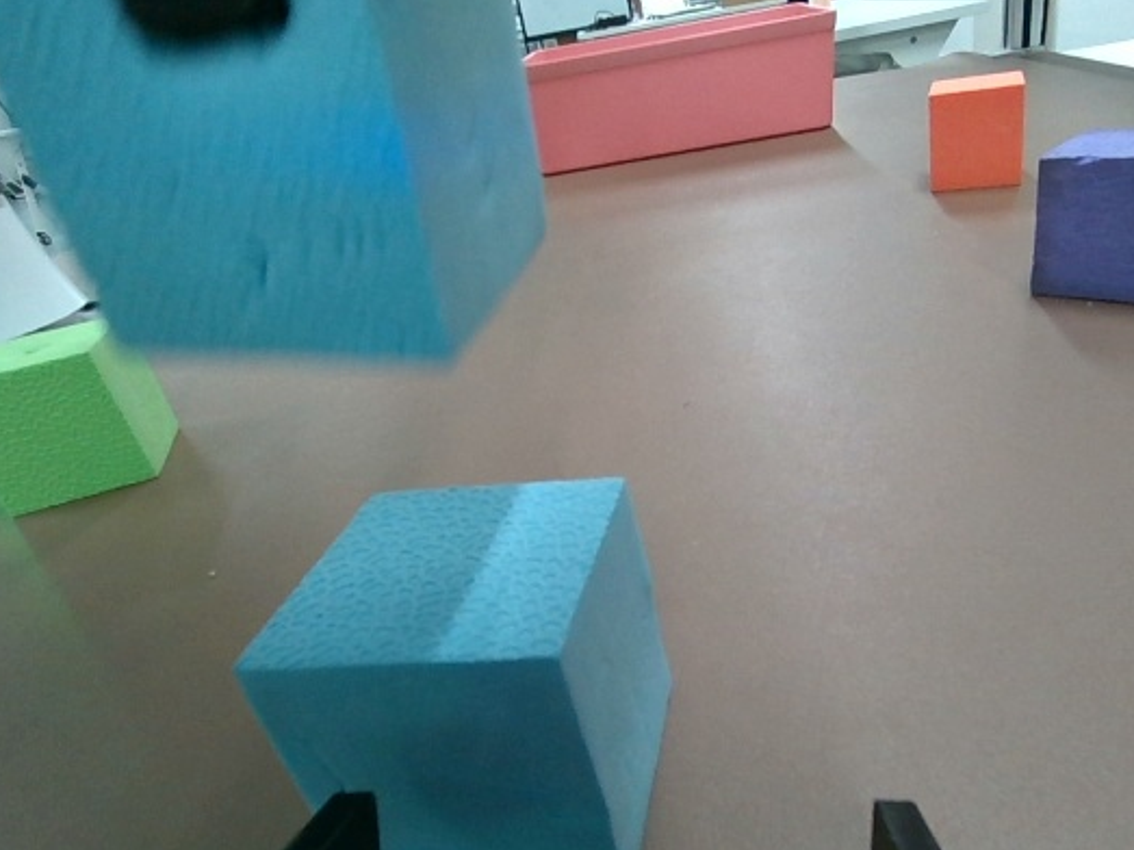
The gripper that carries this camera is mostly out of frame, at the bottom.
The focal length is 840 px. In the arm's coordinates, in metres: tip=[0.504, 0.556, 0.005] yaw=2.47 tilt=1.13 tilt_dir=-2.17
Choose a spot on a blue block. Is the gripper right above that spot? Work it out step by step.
Blue block: pixel (462, 664)
Spot straight below the gripper: (633, 816)
Error right in the picture ≈ -0.018 m
Error up in the picture ≈ -0.004 m
Picture right, in the arm's axes = (cos(yaw), sin(yaw)) = (cos(2.47), sin(2.47)) = (-0.783, 0.622)
Picture up, in the arm's axes = (-sin(yaw), cos(yaw)) = (-0.622, -0.783)
Move = error right * picture right + error up * picture up = -0.018 * (-0.783, 0.622) + (-0.004) * (-0.622, -0.783) = (0.017, -0.008) m
Goal = tip + move = (0.504, 0.556) + (0.017, -0.008) = (0.521, 0.548) m
Length of the move = sqrt(0.017^2 + (-0.008)^2) = 0.019 m
Lined up (within 0.02 m)? 0.019 < 0.02, so yes
